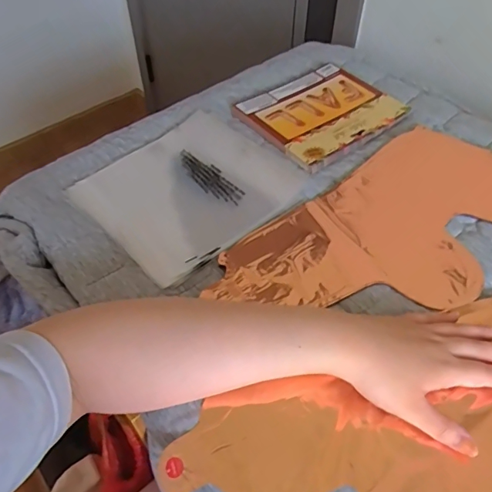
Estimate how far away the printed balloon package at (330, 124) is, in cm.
63.3
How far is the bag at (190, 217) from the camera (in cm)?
53.4
